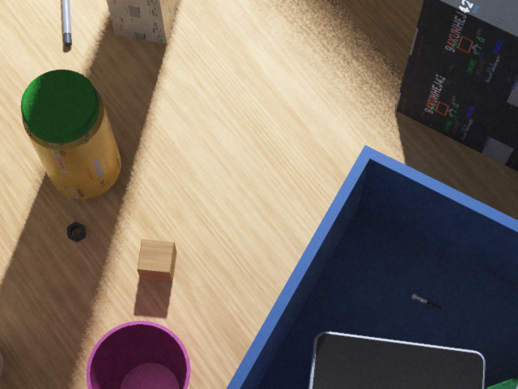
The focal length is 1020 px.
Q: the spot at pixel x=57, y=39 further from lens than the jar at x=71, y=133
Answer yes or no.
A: Yes.
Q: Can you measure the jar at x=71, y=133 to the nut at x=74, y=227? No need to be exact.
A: Roughly 14 cm.
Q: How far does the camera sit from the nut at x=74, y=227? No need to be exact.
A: Roughly 97 cm.
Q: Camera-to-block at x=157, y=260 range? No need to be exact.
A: Roughly 93 cm.
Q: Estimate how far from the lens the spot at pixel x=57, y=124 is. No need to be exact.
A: Roughly 86 cm.
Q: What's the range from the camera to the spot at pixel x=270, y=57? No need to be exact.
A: Roughly 104 cm.
